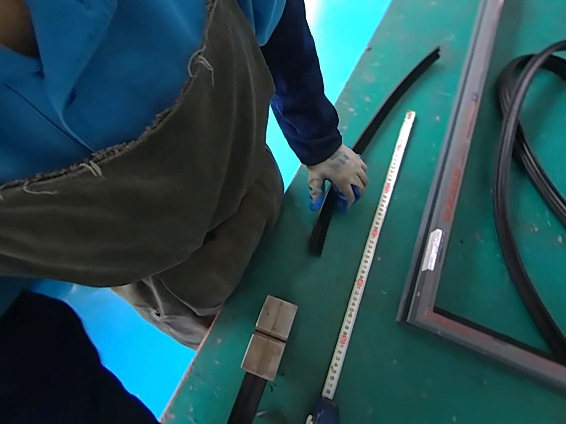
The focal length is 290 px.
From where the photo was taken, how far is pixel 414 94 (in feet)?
2.203

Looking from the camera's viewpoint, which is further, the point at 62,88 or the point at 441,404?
the point at 441,404

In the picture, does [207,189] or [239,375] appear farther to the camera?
[239,375]

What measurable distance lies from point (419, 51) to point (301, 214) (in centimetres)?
52.8

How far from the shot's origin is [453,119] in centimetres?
60.8

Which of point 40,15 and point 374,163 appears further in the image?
point 374,163

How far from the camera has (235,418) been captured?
0.399 m

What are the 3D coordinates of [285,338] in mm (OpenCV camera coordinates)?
(3, 183, 418)

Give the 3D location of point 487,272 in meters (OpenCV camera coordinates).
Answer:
(0.375, 0.111, 0.532)

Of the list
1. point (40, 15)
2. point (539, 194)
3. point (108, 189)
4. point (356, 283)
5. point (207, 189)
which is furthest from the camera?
point (539, 194)

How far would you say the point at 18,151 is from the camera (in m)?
0.142

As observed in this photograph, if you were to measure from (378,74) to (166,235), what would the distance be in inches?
26.27

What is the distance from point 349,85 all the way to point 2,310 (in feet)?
2.265

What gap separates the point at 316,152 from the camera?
47.4 cm

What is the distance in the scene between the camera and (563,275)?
1.729 ft

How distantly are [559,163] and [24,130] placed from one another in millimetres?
846

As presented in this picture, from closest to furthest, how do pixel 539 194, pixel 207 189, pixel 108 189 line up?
pixel 108 189 → pixel 207 189 → pixel 539 194

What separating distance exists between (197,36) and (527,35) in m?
0.966

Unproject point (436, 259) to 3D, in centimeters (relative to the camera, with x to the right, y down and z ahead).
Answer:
(24.1, 7.5, 45.6)

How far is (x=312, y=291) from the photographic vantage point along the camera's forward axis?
0.511m

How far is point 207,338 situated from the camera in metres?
0.482

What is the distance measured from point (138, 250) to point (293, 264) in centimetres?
33.5

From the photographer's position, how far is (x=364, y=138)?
0.642 m
